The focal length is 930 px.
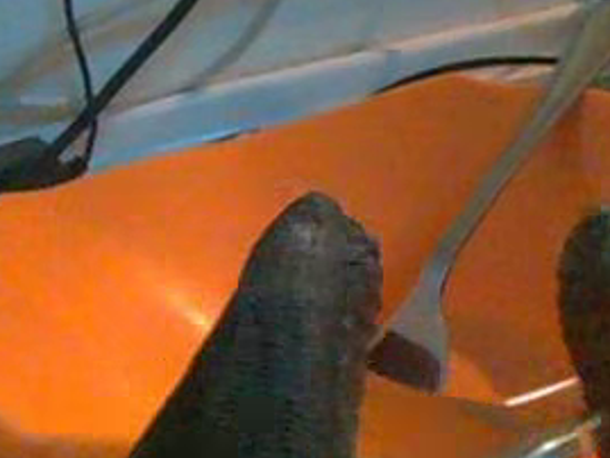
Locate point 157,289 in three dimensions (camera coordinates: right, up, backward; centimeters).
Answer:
(-4.0, -1.7, -25.6)

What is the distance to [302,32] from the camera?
1.693 ft

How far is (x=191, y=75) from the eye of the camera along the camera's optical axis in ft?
1.652

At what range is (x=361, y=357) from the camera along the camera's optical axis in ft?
0.269

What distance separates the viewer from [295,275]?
84 mm

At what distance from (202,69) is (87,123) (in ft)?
0.252

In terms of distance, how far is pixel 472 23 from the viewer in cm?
55.1

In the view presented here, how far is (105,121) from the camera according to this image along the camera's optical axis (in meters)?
0.487

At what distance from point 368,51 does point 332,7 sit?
0.111 ft

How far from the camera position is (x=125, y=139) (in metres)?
0.491

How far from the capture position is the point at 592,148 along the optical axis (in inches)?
9.70

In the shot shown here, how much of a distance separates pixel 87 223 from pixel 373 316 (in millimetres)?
176

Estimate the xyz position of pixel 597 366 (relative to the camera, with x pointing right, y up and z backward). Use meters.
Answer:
(0.027, -0.013, -0.082)

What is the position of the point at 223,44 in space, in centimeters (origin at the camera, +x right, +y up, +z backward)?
(-4.5, 10.1, -50.3)

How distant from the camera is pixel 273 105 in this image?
51.1cm
